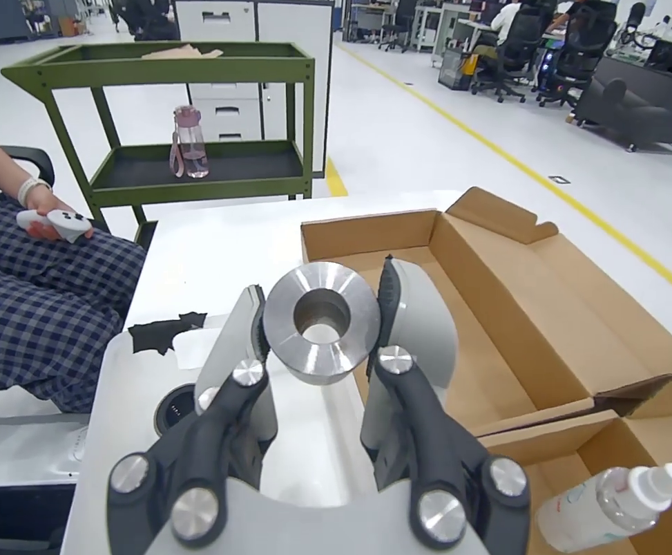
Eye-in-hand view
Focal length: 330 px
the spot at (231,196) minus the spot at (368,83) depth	-2977 millimetres
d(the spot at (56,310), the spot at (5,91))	4253 millimetres
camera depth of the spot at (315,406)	337 millimetres
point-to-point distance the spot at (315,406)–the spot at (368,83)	4402 millimetres
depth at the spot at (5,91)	3028 millimetres
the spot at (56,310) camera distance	499 millimetres
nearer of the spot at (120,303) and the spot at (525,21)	the spot at (120,303)
